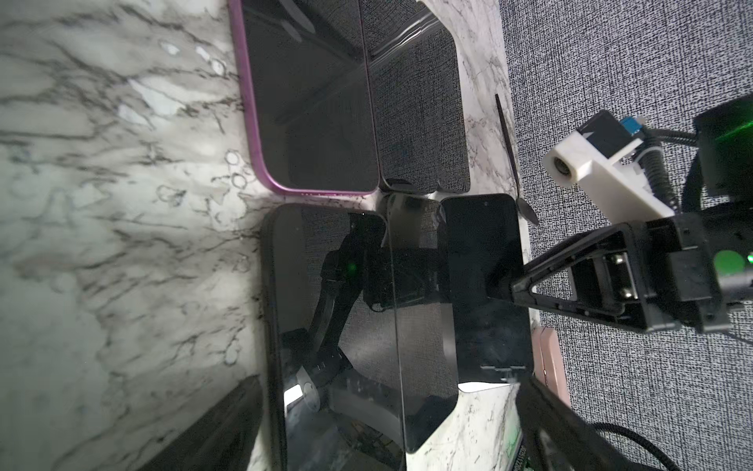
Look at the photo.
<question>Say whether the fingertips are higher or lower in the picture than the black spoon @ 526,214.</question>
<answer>lower</answer>
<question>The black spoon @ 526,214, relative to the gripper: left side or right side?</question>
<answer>right</answer>
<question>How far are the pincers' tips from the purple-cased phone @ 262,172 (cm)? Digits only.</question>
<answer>9.0</answer>
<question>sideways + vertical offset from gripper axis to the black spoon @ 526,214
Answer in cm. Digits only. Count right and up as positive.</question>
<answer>[23.3, -6.9]</answer>
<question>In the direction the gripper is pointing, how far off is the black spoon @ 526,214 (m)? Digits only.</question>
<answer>0.341</answer>
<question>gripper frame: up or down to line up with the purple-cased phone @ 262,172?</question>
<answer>up</answer>
